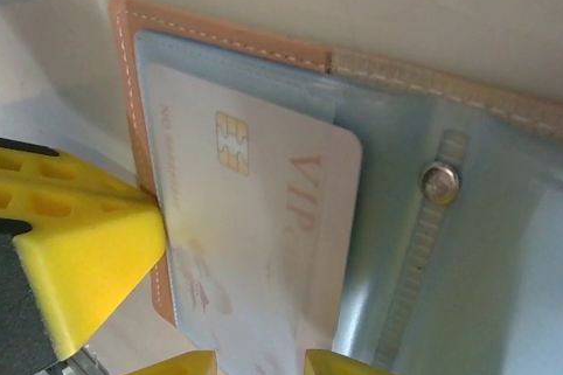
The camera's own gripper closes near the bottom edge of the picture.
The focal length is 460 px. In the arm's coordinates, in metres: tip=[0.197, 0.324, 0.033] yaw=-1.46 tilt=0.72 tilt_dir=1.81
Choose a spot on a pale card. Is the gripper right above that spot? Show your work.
Pale card: at (257, 233)
Spot straight below the gripper: (300, 337)
Error right in the image ≈ -0.011 m
Error up in the image ≈ 0.023 m
Image right, in the arm's axes = (cos(yaw), sin(yaw)) = (cos(-1.46), sin(-1.46)) = (0.111, -0.994)
Image up, in the arm's axes = (-sin(yaw), cos(yaw)) = (0.994, 0.111)
Move = error right × image right + error up × image up = -0.011 × (0.111, -0.994) + 0.023 × (0.994, 0.111) = (0.022, 0.013) m
Target = tip + move = (0.197, 0.324) + (0.022, 0.013) = (0.219, 0.337) m
Distance to move = √(0.022² + 0.013²) = 0.026 m
Lined up (within 0.02 m)? 0.026 ≥ 0.02, so no
